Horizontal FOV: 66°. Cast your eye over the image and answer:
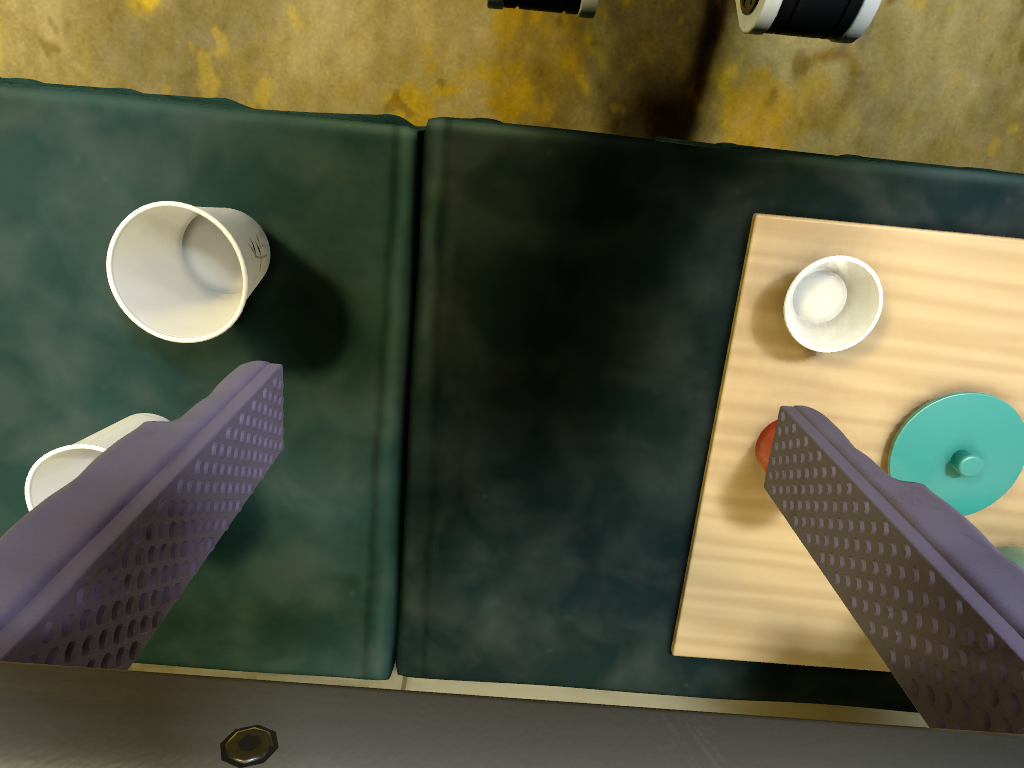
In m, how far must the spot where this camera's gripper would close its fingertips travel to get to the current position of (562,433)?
0.321

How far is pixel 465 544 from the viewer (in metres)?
0.554

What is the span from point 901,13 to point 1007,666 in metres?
1.269

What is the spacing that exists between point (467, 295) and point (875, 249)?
0.252 m

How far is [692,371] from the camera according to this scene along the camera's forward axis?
0.514 m

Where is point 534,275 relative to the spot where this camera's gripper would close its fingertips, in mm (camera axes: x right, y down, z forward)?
(10, -79, 285)

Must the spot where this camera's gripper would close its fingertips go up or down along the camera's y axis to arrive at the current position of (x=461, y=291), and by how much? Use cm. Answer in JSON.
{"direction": "up", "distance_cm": 7.0}

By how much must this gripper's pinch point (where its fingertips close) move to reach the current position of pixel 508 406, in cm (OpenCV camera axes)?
(-0.7, 0.4, 31.3)

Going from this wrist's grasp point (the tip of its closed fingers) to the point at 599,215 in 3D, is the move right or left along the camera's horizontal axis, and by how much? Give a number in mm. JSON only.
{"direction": "right", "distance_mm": 49}

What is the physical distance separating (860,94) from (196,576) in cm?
111.3

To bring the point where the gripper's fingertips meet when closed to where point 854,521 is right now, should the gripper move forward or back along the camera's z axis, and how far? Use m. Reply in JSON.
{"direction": "back", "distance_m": 0.048}

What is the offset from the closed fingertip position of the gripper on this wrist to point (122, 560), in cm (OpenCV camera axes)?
(-6.4, 1.6, -8.9)

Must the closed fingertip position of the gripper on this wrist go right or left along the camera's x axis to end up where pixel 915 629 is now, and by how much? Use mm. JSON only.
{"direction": "right", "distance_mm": 64}

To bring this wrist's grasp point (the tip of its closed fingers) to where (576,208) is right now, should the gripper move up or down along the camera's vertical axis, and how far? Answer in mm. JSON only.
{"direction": "up", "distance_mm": 118}

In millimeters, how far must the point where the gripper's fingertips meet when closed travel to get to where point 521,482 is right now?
335

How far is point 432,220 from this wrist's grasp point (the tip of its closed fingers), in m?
0.300

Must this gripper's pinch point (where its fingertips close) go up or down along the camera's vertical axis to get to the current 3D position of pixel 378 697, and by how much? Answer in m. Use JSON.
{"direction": "down", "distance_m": 0.018}

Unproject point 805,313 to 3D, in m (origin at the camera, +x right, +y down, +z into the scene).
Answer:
(0.180, -0.043, 0.483)

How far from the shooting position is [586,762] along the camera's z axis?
69 millimetres

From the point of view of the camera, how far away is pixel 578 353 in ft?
1.671
